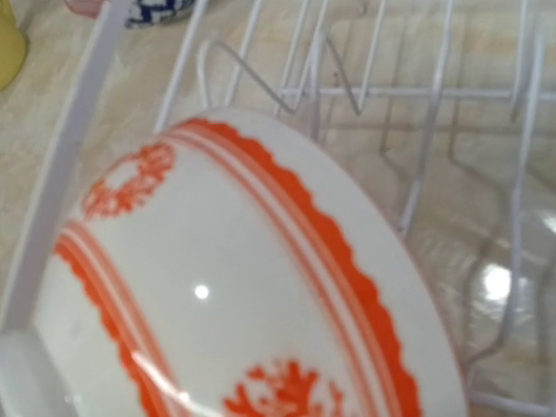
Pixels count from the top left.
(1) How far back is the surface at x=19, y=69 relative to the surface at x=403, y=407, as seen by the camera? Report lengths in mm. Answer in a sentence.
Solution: In this image, the surface at x=19, y=69 is behind the surface at x=403, y=407 by roughly 336 mm.
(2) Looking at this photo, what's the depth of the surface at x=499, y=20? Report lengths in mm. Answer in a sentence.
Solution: From the viewpoint of this photo, the surface at x=499, y=20 is 227 mm away.
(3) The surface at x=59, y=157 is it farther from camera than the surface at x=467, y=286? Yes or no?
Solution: No
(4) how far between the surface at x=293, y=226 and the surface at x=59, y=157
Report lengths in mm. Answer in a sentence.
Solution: Between the surface at x=293, y=226 and the surface at x=59, y=157, the distance is 106 mm.
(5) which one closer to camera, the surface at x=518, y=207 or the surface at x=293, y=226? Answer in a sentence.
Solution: Between the surface at x=518, y=207 and the surface at x=293, y=226, the one more in the foreground is the surface at x=293, y=226.
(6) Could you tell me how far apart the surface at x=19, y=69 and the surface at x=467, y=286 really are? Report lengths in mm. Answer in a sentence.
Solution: Measured point to point, the surface at x=19, y=69 and the surface at x=467, y=286 are 383 mm apart.
